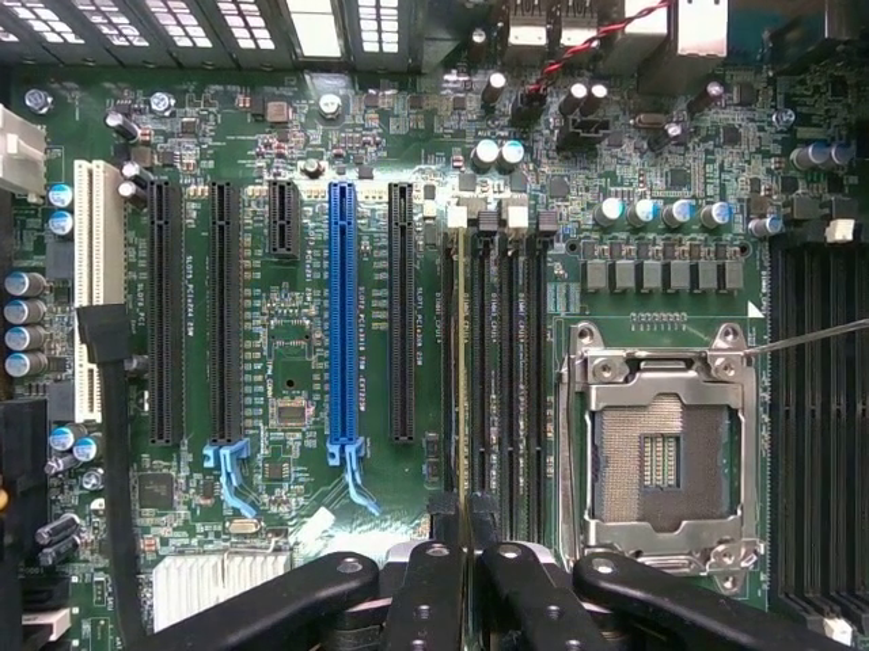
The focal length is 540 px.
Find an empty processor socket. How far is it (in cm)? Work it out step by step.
Position in the image: (667, 455)
Endpoints: (586, 458), (756, 456)
Size in pixels = √((756 - 586)² + (458 - 456)²) = 170 px
Actual size ≈ 6.7 cm
Distance = focal length × actual size / size in pixels = 540 × 6.7 / 170 = 21.3 cm
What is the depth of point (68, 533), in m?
0.185
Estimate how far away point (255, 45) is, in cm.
17.6
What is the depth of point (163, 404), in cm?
18.4
